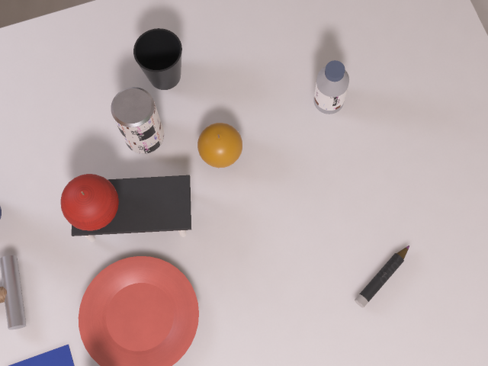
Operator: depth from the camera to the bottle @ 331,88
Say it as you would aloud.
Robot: Forty-five inches
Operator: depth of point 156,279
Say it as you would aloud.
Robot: Forty-four inches
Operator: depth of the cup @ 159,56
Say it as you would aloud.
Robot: Forty-nine inches
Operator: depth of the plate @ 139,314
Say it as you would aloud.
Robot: Forty-four inches
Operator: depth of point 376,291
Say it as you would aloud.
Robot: Forty-four inches
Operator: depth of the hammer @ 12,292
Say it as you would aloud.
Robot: Forty-four inches
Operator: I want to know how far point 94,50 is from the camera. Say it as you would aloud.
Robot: Fifty inches
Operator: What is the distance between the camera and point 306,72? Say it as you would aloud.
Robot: Forty-nine inches
